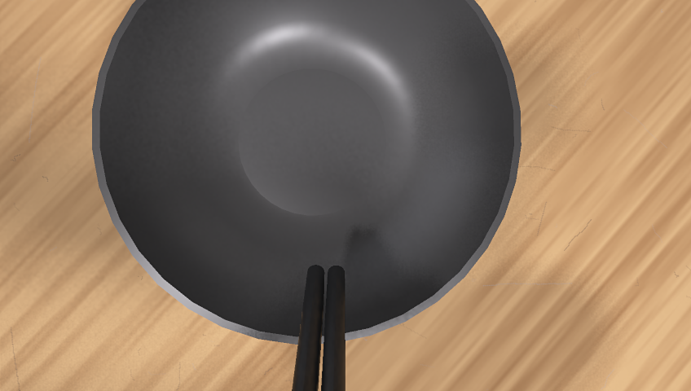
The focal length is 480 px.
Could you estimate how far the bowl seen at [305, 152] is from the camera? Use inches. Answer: It's roughly 8.9 inches from the lens.
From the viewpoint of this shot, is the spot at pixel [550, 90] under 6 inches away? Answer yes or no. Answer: No
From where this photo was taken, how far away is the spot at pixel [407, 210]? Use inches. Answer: Maybe 8.7 inches.
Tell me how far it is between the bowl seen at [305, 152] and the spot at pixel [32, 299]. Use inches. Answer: The distance is about 5.6 inches.
